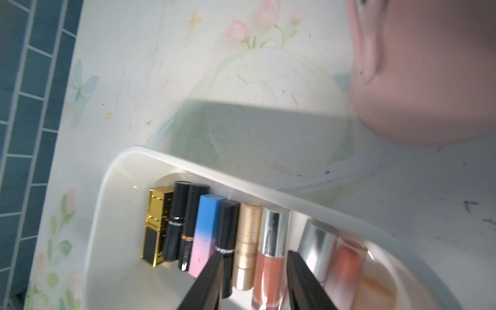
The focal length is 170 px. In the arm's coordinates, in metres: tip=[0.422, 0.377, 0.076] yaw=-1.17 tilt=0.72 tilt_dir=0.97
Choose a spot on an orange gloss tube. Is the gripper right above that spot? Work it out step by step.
Orange gloss tube: at (270, 257)
Going straight down, the gripper lands at: (276, 237)
Offset right in the image ≈ -0.005 m
Offset up in the image ≈ -0.014 m
Image right, in the arm's axes = (cos(yaw), sin(yaw)) = (cos(-1.17), sin(-1.17)) = (0.390, -0.921)
Image up, in the arm's axes = (-sin(yaw), cos(yaw)) = (0.921, 0.390)
Move = offset right · image right + offset up · image up = -0.005 · (0.390, -0.921) + (-0.014) · (0.921, 0.390) = (-0.015, -0.001) m
Goal = tip + move = (0.422, 0.377) + (-0.015, -0.001) = (0.407, 0.376) m
Length of the move = √((-0.015)² + (-0.001)²) = 0.015 m
Lined up (within 0.02 m)? 0.015 < 0.02, so yes
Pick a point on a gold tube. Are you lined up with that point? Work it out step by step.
Gold tube: at (248, 242)
Going straight down, the gripper lands at: (276, 237)
Offset right in the image ≈ -0.024 m
Offset up in the image ≈ -0.006 m
Image right, in the arm's axes = (cos(yaw), sin(yaw)) = (cos(-1.17), sin(-1.17)) = (0.390, -0.921)
Image up, in the arm's axes = (-sin(yaw), cos(yaw)) = (0.921, 0.390)
Move = offset right · image right + offset up · image up = -0.024 · (0.390, -0.921) + (-0.006) · (0.921, 0.390) = (-0.015, 0.020) m
Goal = tip + move = (0.422, 0.377) + (-0.015, 0.020) = (0.407, 0.397) m
Length of the move = √((-0.015)² + 0.020²) = 0.025 m
Lined up (within 0.02 m)? 0.025 ≥ 0.02, so no
